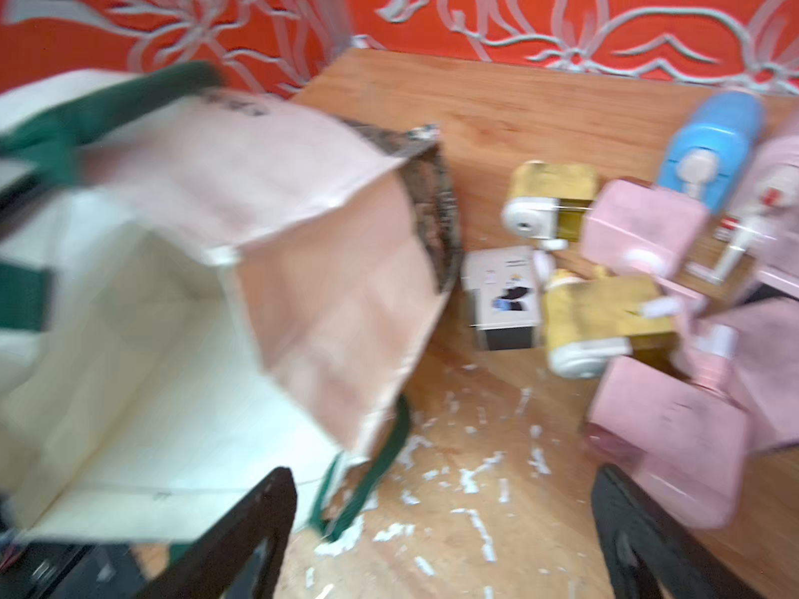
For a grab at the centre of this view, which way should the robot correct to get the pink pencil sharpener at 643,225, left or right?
Right.
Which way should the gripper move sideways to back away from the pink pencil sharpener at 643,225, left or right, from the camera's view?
Left.
